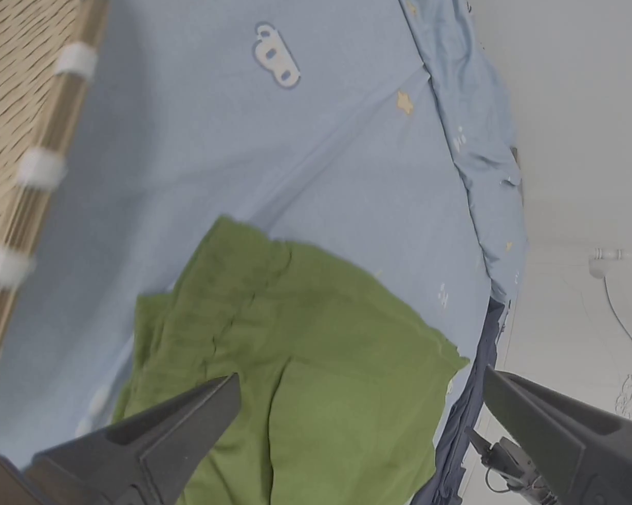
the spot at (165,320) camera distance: 12.5 centimetres
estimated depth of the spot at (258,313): 16.4 centimetres
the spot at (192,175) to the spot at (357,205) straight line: 14.6 centimetres
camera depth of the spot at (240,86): 15.4 centimetres
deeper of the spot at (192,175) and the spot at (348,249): the spot at (348,249)
